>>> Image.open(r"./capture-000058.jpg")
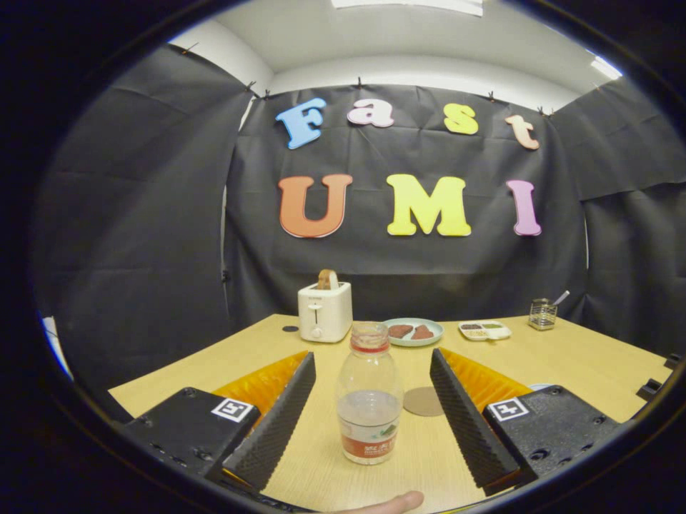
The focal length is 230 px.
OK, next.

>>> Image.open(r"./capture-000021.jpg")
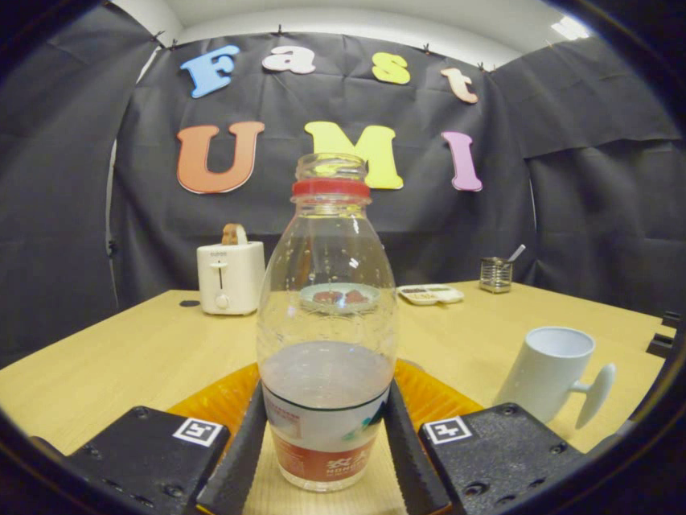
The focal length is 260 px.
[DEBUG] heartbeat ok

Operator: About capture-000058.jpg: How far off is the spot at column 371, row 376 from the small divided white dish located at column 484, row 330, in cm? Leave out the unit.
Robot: 60.3
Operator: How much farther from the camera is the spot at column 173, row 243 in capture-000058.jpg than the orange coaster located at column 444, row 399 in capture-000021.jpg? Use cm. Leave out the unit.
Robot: 59.9
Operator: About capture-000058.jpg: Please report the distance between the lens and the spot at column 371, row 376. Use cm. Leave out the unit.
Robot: 15.2
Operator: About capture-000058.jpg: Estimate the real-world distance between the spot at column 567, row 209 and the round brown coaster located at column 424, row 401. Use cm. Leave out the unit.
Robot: 122.0
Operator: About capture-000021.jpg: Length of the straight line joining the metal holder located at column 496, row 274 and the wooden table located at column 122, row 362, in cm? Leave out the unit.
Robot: 86.9
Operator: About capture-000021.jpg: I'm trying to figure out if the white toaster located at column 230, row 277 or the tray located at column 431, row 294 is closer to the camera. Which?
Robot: white toaster
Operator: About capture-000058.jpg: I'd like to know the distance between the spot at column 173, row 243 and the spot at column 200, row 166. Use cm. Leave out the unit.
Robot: 37.1
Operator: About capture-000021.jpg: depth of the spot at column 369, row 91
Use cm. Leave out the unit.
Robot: 84.9
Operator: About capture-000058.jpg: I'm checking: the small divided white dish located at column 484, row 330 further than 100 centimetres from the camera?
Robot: No
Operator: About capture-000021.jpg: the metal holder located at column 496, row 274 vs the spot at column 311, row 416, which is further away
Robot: metal holder located at column 496, row 274
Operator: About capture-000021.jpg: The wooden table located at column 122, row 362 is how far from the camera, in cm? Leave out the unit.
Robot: 22.9
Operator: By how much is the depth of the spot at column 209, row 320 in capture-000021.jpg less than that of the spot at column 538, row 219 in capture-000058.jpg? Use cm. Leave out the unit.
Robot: 31.6
